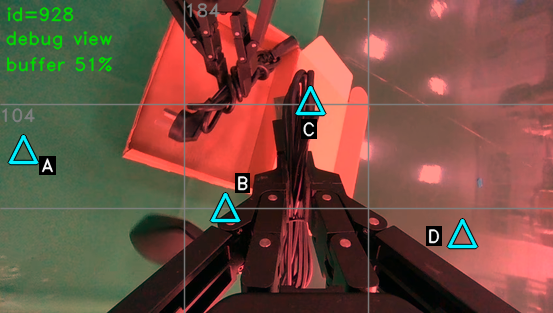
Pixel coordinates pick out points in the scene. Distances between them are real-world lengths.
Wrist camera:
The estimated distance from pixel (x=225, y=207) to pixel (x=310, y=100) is 304 mm.
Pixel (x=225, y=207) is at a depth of 417 mm.
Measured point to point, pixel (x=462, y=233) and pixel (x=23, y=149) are 967 mm apart.
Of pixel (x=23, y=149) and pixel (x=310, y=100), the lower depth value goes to pixel (x=310, y=100).
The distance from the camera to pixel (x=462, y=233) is 803 mm.
